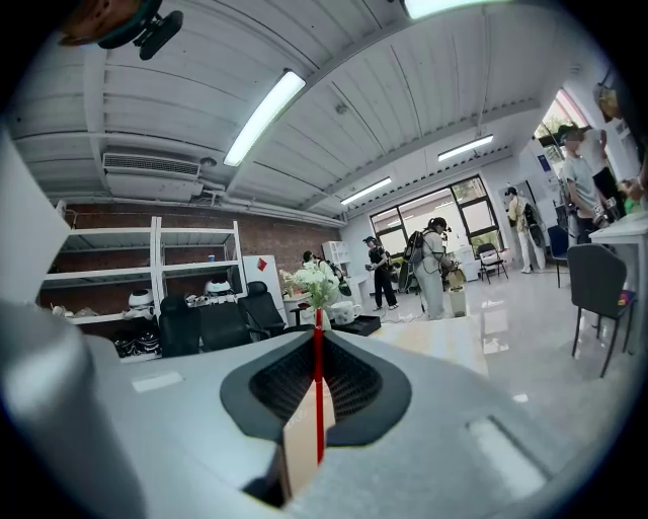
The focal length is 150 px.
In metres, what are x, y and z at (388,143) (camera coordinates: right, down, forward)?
(1.132, -1.883, 2.108)

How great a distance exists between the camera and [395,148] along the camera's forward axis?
2234 millimetres

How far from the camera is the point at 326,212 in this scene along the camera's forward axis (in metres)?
4.526

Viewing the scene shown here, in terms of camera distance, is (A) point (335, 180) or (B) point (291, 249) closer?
(A) point (335, 180)

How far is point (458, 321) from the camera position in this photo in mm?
388

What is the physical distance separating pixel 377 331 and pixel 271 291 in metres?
1.816

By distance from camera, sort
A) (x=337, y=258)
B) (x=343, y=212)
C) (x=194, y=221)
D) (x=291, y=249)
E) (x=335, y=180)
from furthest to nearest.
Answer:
(x=343, y=212)
(x=337, y=258)
(x=291, y=249)
(x=335, y=180)
(x=194, y=221)

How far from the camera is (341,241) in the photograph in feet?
15.417

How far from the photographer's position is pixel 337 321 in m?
0.645

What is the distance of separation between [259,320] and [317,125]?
2498mm

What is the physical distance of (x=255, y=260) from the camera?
204.7 cm

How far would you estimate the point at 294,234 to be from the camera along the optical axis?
358.5cm

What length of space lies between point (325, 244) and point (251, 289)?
8.887 ft

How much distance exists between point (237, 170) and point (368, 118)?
1947 millimetres

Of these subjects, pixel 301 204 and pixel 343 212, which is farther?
pixel 343 212

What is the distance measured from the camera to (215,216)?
7.490ft

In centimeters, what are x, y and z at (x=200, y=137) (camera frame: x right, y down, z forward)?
(-143.2, -141.4, 126.6)
